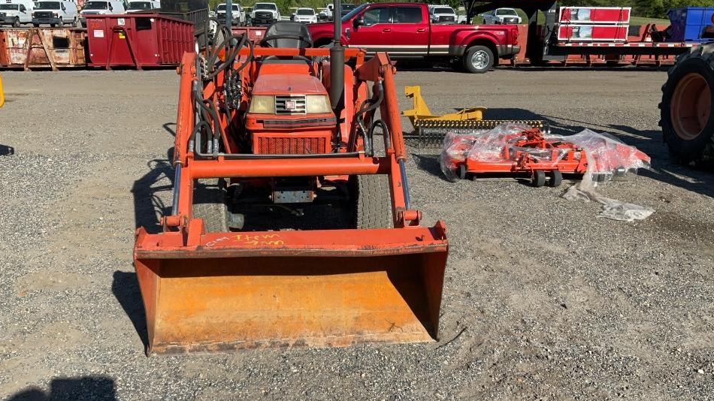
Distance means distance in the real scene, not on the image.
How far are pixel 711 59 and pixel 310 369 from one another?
6.55 m

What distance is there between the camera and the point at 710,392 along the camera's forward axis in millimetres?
3386

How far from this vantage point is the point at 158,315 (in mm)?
3691

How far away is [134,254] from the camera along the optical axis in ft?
10.9

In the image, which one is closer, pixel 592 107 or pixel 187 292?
pixel 187 292

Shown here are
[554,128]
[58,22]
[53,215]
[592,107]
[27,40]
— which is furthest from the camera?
[58,22]

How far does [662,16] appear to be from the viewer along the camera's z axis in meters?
57.8

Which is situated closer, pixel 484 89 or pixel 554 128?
pixel 554 128

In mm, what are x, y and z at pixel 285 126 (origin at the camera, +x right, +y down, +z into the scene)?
(-524, -546, 4709)

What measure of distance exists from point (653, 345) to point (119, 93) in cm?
1235

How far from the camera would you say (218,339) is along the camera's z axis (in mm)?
3659

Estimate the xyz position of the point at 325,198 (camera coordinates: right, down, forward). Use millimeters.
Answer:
(-252, -15, 5042)

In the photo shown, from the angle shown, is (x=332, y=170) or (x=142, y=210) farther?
(x=142, y=210)

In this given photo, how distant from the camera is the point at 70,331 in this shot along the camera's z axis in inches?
152

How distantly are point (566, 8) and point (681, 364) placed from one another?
15234mm

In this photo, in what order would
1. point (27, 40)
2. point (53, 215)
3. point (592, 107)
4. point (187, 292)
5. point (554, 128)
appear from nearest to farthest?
point (187, 292), point (53, 215), point (554, 128), point (592, 107), point (27, 40)

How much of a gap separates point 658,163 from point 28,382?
305 inches

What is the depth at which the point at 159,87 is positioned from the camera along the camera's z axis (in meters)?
14.5

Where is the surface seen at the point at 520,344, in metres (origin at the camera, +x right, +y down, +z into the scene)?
(0.98, 0.86, 3.83)

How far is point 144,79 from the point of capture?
52.3 feet

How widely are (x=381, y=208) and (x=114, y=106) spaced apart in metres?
8.75

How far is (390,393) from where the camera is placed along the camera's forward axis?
132 inches

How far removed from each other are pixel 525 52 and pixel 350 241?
55.9ft
